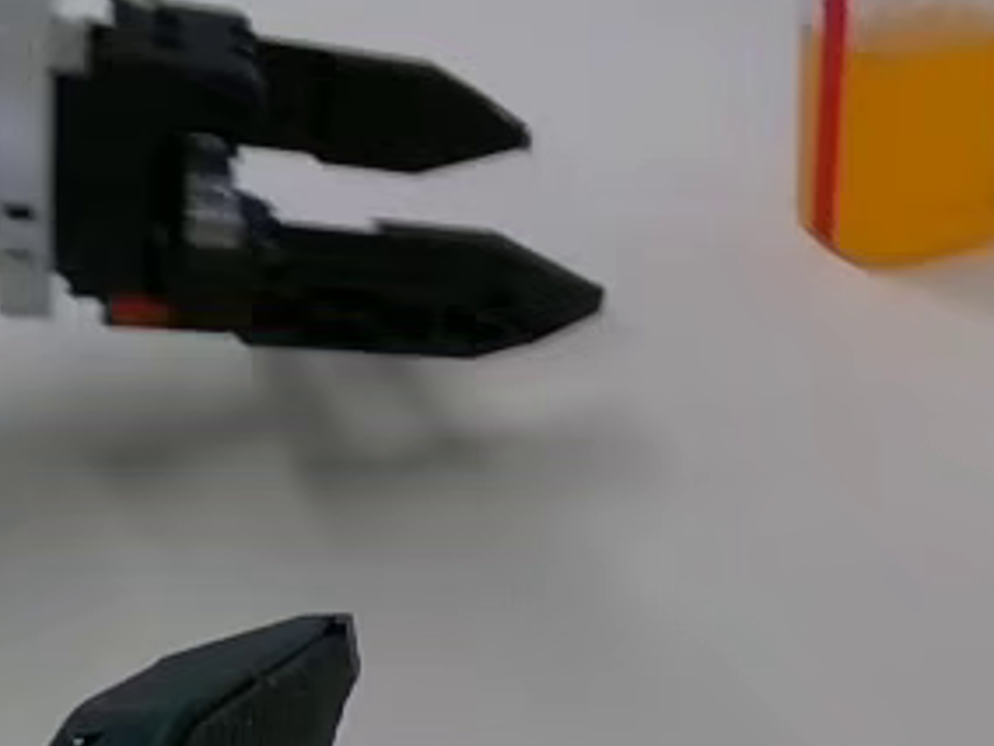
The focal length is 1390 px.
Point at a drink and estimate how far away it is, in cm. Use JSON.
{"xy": [922, 169], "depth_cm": 37.7}
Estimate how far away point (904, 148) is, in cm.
37.3
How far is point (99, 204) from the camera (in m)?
0.273
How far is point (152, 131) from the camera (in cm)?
27.0
